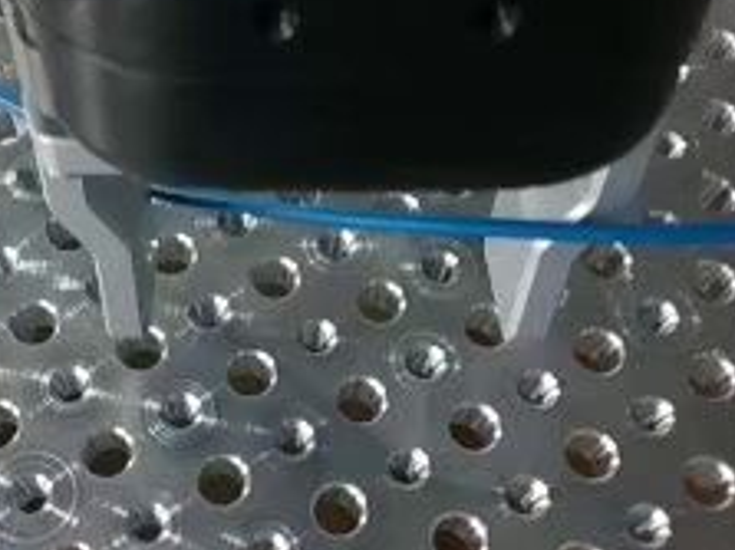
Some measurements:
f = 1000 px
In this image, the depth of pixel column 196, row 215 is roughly 19.0 cm.
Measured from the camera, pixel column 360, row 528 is 16.7 cm away.
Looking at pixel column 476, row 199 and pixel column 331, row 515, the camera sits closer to pixel column 331, row 515.
